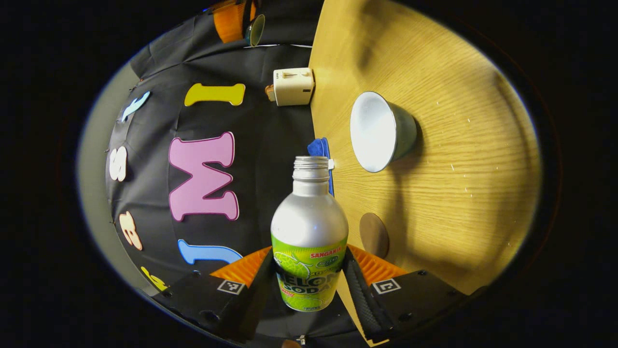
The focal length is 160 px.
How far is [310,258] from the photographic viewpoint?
9.3 cm

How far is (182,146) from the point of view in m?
0.450

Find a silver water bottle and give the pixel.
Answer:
(309,226)

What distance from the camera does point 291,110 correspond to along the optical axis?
608 mm

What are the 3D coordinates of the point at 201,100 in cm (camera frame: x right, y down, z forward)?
(-48.6, -39.0, 49.0)

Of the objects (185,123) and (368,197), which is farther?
(185,123)

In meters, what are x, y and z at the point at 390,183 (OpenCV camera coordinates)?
(0.101, 0.010, 0.171)

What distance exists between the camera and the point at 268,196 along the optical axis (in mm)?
528

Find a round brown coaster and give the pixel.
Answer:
(373, 235)

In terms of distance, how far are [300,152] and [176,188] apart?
52.6 centimetres

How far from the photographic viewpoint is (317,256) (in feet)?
0.307

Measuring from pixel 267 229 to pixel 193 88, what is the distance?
2.680 ft

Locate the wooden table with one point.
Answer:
(458, 193)

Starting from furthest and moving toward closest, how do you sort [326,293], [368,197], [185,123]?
[185,123] > [368,197] > [326,293]

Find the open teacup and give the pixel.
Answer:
(381, 130)

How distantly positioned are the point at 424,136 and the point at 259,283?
7.29 inches

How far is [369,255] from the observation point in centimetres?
10.6

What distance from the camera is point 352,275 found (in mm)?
87

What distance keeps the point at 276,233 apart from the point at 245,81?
30.04 inches

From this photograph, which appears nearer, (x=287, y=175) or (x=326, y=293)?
(x=326, y=293)

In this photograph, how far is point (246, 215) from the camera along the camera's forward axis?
1.621 feet
